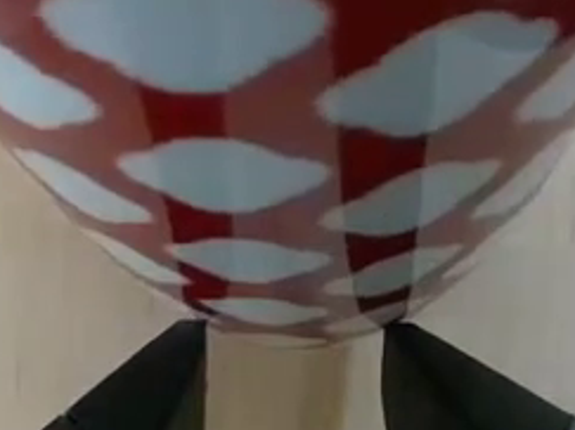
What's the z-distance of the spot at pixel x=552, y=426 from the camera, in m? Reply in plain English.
Along the camera's viewing axis, the spot at pixel x=552, y=426 is 0.074 meters out.

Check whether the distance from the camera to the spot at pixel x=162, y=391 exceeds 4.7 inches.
no

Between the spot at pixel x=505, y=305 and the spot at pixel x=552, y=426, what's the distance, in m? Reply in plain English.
Going straight from the spot at pixel x=505, y=305 to the spot at pixel x=552, y=426 covers 0.069 meters.

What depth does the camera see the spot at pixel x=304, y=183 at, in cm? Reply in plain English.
From where the picture was taken, the spot at pixel x=304, y=183 is about 6.2 centimeters away.

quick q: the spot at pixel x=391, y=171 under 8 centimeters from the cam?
yes

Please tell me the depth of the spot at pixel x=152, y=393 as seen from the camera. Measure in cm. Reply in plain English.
The spot at pixel x=152, y=393 lies at roughly 7.8 centimeters from the camera.

